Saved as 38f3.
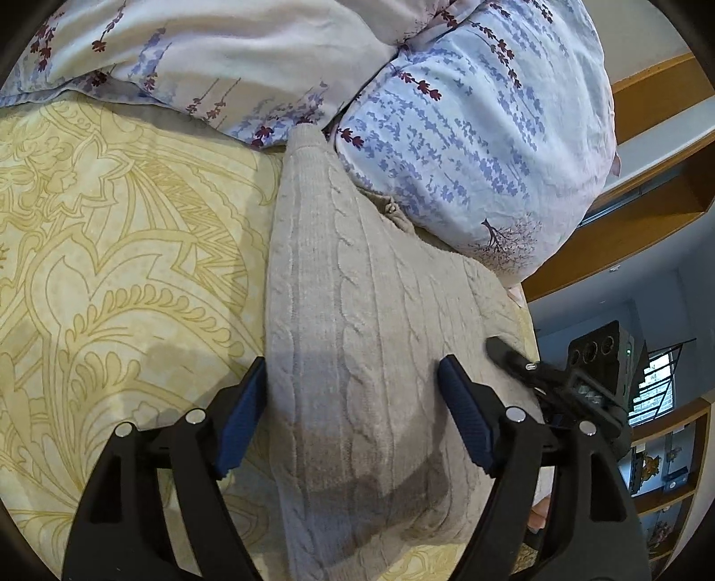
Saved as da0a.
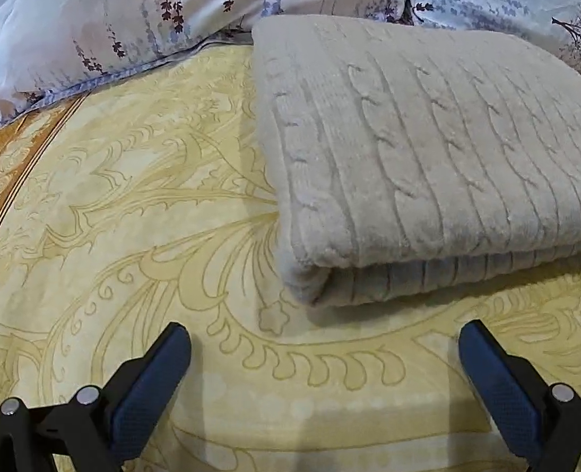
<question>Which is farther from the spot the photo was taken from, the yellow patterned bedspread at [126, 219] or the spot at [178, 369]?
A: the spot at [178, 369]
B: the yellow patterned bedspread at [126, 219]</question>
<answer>B</answer>
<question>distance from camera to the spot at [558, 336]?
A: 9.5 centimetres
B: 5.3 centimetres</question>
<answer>A</answer>
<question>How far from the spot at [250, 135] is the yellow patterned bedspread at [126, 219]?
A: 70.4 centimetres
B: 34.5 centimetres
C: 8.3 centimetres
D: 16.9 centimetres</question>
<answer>C</answer>
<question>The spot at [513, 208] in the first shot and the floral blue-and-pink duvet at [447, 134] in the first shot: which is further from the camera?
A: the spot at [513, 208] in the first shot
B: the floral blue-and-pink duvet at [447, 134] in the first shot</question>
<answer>A</answer>
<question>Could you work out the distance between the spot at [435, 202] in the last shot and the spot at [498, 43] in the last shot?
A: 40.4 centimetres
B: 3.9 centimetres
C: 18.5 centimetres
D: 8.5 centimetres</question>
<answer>C</answer>
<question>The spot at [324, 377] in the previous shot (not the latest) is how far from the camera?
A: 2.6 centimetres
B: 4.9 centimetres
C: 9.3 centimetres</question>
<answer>C</answer>
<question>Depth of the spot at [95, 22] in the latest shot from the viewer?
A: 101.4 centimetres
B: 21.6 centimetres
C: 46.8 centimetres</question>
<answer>B</answer>
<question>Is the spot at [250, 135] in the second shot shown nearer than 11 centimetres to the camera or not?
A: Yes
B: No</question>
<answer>B</answer>
